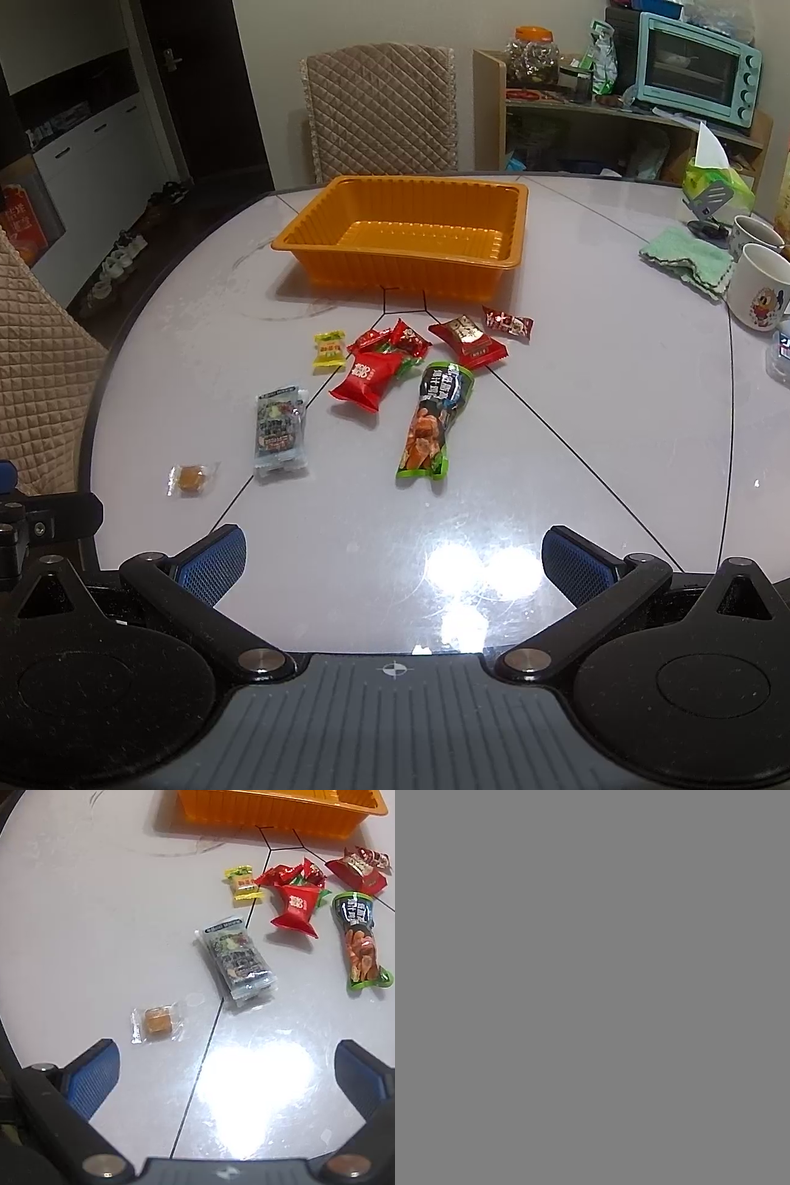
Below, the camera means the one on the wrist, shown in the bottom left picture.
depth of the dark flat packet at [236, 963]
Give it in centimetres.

About 36.6 cm.

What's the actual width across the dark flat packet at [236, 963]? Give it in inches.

About 1.6 in.

